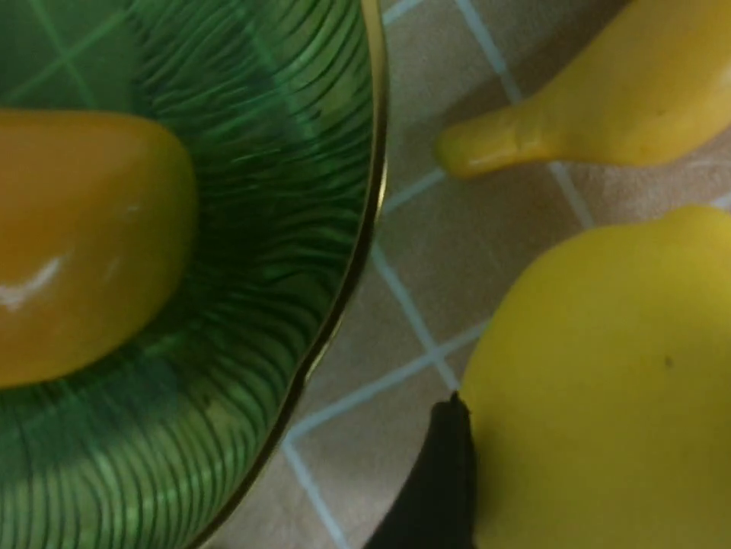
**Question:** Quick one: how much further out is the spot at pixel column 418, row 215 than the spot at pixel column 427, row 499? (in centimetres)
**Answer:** approximately 9.6 cm

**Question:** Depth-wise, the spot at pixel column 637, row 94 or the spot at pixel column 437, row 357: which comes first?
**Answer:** the spot at pixel column 637, row 94

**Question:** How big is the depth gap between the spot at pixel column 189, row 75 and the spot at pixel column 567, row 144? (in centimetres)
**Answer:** approximately 3.7 cm

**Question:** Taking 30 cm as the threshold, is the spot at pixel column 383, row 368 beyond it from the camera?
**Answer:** no

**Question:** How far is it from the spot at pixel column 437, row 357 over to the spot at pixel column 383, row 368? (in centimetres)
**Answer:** approximately 1.5 cm

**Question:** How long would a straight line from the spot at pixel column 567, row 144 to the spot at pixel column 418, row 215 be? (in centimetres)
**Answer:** approximately 4.6 cm

